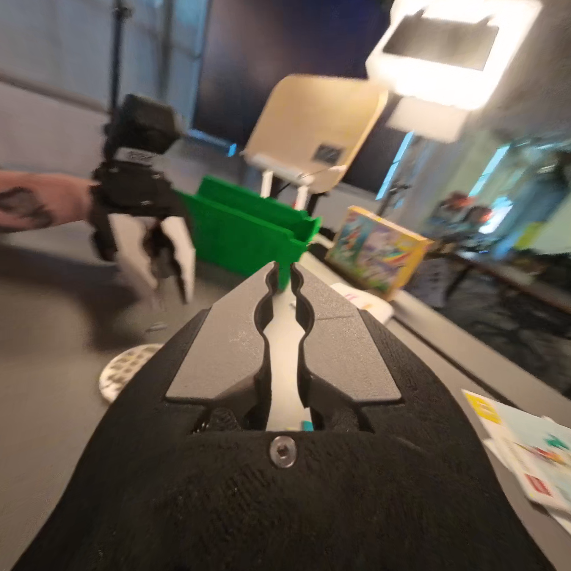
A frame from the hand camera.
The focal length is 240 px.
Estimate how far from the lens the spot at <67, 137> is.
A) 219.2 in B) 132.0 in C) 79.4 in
C
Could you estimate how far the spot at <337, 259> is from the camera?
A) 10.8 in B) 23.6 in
B
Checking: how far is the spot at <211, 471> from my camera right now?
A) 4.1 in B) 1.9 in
B
